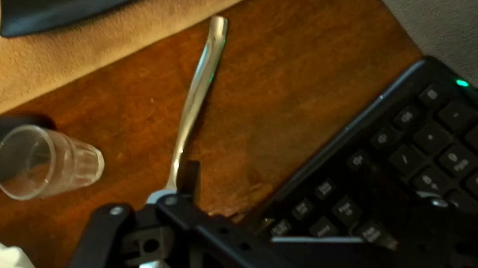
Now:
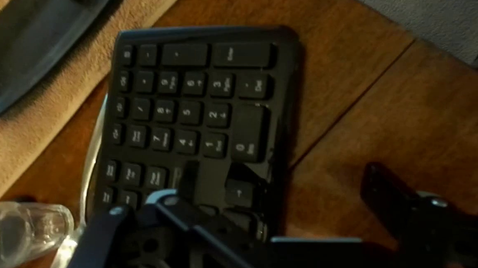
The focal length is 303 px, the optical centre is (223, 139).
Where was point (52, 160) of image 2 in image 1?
[85, 91]
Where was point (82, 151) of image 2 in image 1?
[121, 92]
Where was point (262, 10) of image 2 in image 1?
[339, 31]
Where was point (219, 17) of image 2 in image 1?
[299, 22]
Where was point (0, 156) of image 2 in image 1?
[25, 68]
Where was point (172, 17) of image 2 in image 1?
[254, 4]
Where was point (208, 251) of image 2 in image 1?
on the gripper
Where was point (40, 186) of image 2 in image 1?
[64, 112]
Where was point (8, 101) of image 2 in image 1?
[59, 19]
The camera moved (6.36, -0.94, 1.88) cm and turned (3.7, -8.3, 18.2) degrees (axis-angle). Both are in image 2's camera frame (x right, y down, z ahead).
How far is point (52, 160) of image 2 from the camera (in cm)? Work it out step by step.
In image 1: (85, 91)
Lens distortion: small
Without the rotation = (85, 91) rotated by (-3.7, 8.3, -18.2) degrees = (130, 149)
Shift in x = 130 - 52 = 78 px
Pixels from centre = 130 - 223 = -93 px
Depth = (focal length * move right - pixels from centre * move ahead) / shift = (303 * 6.36 - (-93) * 1.88) / 78 = (1927.08 - (-174.84)) / 78 = 2101.92 / 78 = 26.9 cm
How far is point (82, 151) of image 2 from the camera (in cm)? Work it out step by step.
In image 1: (121, 92)
Lens distortion: small
Without the rotation = (121, 92) rotated by (-3.7, 8.3, -18.2) degrees = (162, 139)
Shift in x = 162 - 82 = 80 px
Pixels from centre = 162 - 223 = -61 px
Depth = (focal length * move right - pixels from centre * move ahead) / shift = (303 * 6.36 - (-61) * 1.88) / 80 = (1927.08 - (-114.68)) / 80 = 2041.76 / 80 = 25.5 cm
